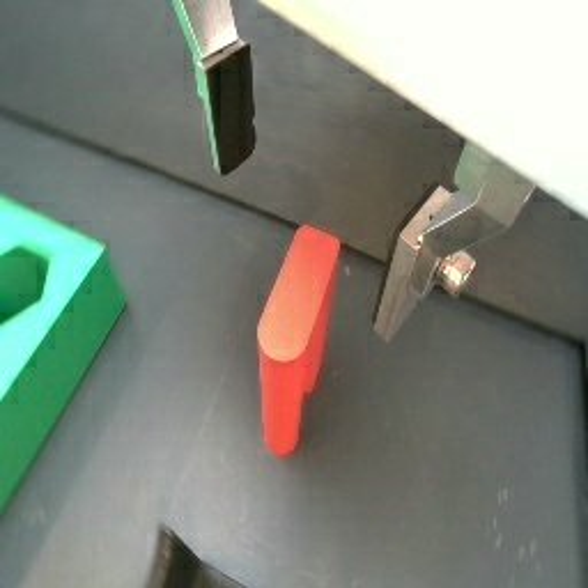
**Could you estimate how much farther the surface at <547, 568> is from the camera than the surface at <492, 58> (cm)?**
14.6cm.

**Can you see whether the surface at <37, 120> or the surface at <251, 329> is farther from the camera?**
The surface at <37, 120>.

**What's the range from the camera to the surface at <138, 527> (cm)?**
21.7cm.

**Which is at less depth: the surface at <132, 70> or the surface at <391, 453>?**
The surface at <391, 453>.

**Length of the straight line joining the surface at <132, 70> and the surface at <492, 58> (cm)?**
36.2cm.

